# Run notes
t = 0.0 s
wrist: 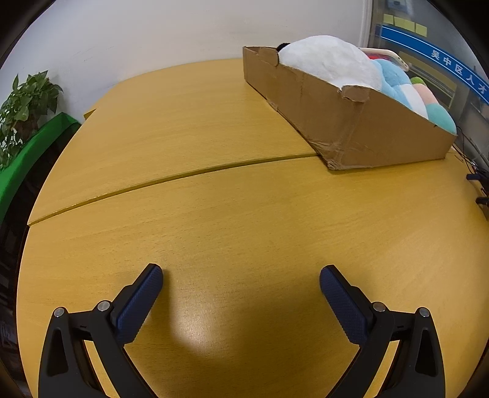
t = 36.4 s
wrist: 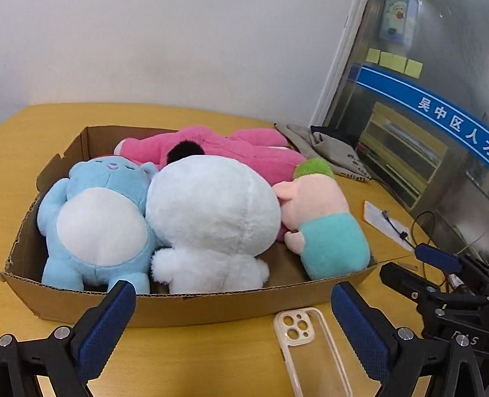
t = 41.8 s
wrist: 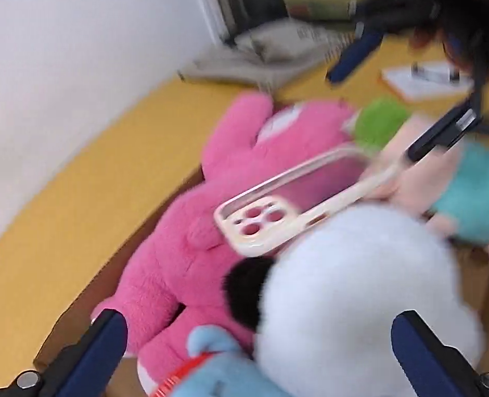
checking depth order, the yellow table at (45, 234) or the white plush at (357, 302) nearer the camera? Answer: the white plush
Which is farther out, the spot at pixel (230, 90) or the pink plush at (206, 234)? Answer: the spot at pixel (230, 90)
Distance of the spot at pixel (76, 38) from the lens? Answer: 0.635 metres
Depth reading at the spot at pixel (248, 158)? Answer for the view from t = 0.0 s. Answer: 0.188 metres
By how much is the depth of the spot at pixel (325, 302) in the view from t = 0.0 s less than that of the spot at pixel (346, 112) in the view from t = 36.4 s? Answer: 0.959 metres
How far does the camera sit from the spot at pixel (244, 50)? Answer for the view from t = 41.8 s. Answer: 0.732 metres
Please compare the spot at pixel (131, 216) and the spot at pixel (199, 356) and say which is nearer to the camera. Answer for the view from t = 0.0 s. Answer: the spot at pixel (199, 356)
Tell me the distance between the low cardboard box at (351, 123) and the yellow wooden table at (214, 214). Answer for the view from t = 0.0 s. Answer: 0.143 metres
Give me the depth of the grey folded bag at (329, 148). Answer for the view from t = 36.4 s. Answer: 0.777 metres
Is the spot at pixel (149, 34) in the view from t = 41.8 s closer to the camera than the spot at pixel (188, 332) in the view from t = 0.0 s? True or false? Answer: false
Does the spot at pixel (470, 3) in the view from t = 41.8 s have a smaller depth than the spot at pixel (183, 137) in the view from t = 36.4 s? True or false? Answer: true
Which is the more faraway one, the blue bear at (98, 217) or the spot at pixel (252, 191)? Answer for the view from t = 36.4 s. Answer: the spot at pixel (252, 191)
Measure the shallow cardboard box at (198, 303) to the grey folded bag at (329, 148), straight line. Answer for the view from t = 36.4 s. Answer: 0.727 metres
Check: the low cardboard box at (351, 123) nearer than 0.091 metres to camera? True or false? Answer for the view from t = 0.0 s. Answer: false
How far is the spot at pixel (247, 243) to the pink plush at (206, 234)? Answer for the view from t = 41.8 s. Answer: 0.051 metres
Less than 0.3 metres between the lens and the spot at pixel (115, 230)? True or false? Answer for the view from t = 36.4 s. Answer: true
